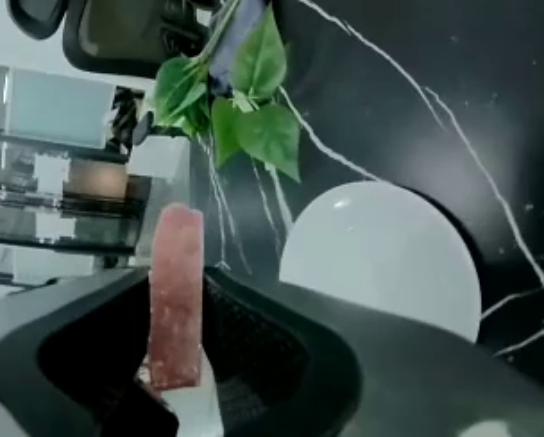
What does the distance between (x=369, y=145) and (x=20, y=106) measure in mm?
3470

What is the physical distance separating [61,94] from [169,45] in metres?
2.587

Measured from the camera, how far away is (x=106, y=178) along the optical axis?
9.943 feet

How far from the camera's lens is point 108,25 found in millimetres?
485

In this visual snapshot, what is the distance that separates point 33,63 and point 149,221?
2406 millimetres

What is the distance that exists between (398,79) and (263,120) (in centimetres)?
12.7

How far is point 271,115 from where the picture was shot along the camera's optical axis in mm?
255

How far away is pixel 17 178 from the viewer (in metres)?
2.385

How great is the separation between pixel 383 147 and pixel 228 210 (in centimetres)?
22.2

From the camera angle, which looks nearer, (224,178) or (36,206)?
(224,178)

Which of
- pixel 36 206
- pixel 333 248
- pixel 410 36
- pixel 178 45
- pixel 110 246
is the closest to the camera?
pixel 410 36

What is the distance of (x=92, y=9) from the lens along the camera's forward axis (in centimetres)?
43.6

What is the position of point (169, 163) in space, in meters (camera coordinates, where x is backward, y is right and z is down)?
(-2.549, -1.017, -0.523)

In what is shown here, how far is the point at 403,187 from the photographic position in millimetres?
179

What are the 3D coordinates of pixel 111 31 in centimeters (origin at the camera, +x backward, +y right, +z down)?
(-49.4, -39.2, -47.0)

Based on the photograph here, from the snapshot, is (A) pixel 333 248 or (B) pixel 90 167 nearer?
(A) pixel 333 248

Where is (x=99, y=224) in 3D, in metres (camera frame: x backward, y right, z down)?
(-3.379, -2.385, 0.206)

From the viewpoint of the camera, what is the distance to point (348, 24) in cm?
19.4

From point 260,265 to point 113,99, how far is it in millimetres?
3105

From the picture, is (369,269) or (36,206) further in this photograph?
(36,206)

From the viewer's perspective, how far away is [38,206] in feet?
9.027

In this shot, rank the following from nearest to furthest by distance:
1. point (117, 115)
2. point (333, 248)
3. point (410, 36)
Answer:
point (410, 36) → point (333, 248) → point (117, 115)

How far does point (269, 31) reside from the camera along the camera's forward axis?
0.675ft
